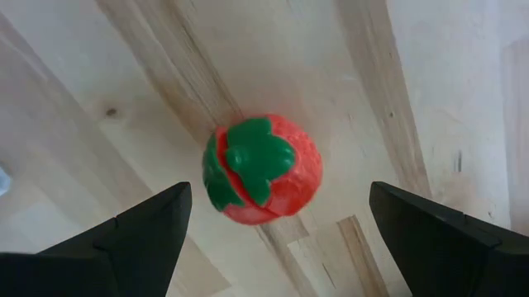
<question>Is the red strawberry seen at x=262, y=169 rightward of where the gripper currently is?</question>
<answer>No</answer>
<question>Let me know the depth of the red strawberry seen at x=262, y=169. A rough figure will do. Tell me briefly.</question>
<answer>It's roughly 9 cm from the lens.</answer>
